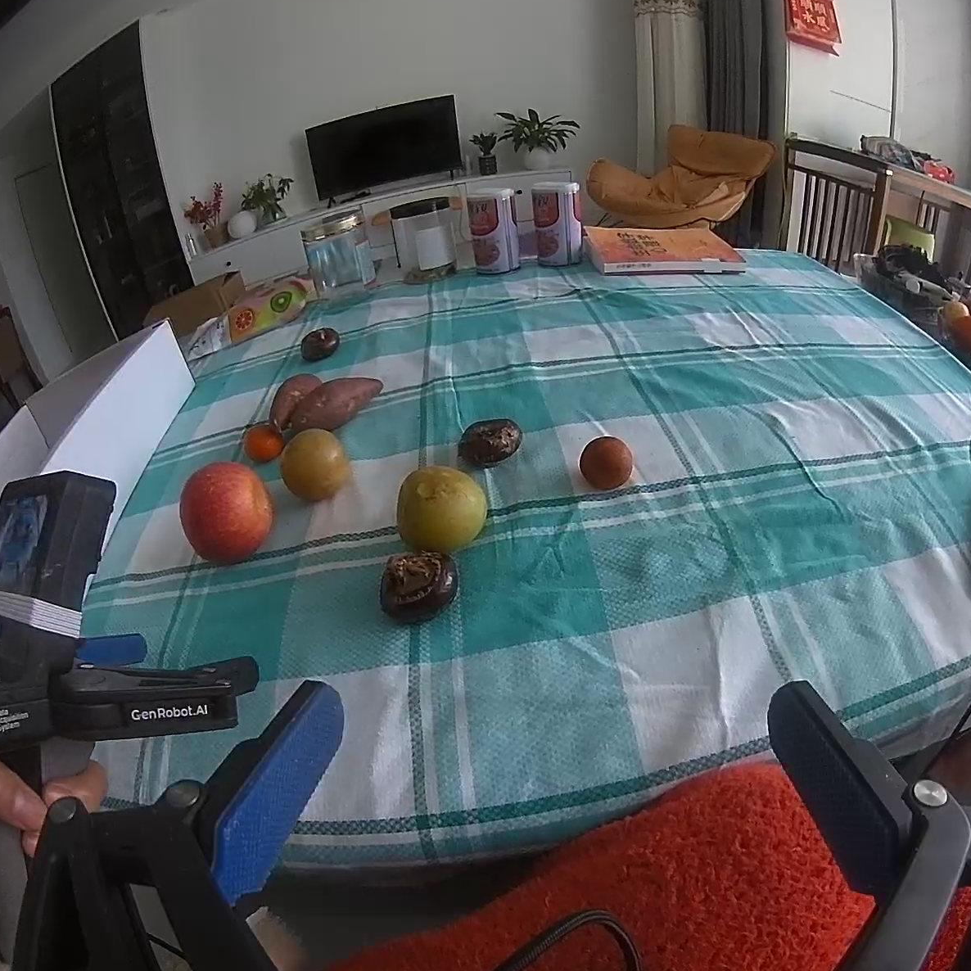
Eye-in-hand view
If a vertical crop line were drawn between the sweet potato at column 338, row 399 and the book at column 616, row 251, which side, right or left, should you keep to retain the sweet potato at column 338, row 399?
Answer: left
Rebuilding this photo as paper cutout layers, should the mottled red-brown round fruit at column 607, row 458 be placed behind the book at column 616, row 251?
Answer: no
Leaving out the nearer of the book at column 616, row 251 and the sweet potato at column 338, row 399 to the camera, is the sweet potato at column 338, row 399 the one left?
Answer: no
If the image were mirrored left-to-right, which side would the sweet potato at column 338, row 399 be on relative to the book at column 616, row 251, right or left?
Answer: right
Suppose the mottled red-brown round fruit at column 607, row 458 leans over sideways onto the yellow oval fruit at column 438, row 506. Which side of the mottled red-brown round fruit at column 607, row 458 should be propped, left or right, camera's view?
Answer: left
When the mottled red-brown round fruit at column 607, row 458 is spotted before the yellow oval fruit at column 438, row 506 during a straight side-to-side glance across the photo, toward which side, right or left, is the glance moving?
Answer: left
